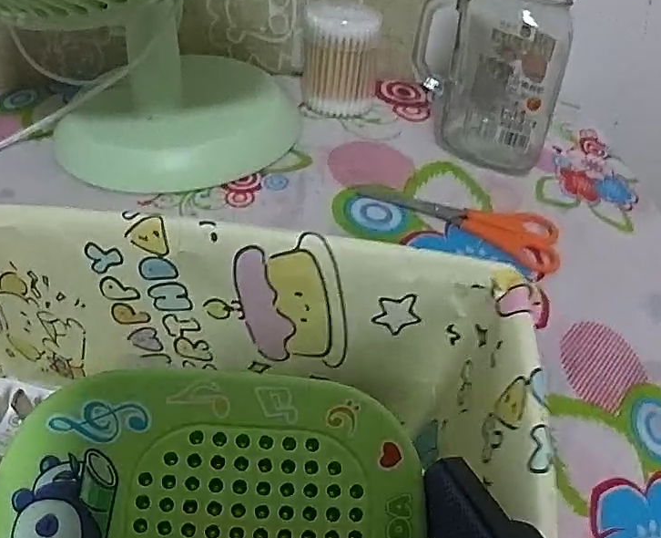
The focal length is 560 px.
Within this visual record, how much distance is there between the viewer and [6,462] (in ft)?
0.317

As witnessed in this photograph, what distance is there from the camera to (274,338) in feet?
0.554

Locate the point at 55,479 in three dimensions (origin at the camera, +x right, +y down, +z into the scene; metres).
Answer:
(-0.054, 0.042, 0.097)

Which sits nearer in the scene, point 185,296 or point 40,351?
point 185,296

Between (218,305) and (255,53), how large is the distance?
348 mm

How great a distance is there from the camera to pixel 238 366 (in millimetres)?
178

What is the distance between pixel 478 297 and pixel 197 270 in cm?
8.0

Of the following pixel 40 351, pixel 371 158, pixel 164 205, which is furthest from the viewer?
pixel 371 158

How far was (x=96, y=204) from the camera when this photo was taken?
312 mm

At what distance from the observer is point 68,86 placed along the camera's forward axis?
0.425 m

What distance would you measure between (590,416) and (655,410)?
0.043 m

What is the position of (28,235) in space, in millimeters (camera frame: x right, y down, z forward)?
(-90, -11, 151)

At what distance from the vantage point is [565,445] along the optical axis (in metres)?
0.225

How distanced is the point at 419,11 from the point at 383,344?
0.364 m

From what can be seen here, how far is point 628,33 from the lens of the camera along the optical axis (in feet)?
1.483

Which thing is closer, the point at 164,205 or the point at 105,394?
the point at 105,394

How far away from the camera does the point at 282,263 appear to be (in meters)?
0.154

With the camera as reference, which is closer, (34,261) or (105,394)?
(105,394)

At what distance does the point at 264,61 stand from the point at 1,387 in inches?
14.00

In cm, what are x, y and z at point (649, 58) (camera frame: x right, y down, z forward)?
(33.0, -20.9, 47.0)

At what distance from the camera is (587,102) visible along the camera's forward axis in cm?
50.3

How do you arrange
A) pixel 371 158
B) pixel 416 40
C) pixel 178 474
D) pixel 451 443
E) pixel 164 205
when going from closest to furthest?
pixel 178 474
pixel 451 443
pixel 164 205
pixel 371 158
pixel 416 40
